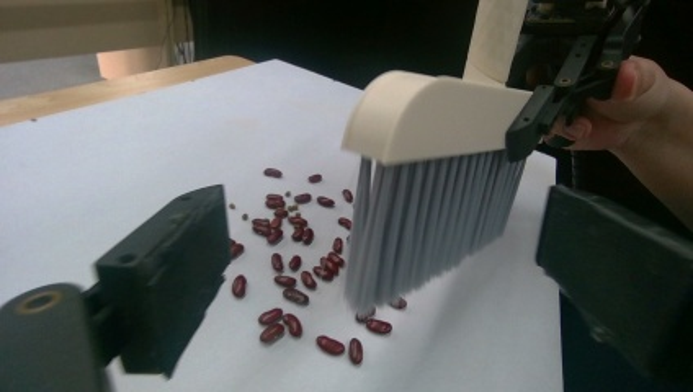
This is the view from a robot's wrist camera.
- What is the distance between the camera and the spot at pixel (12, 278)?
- around 21 cm
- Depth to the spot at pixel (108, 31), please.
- around 140 cm
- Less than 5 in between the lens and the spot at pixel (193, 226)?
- yes
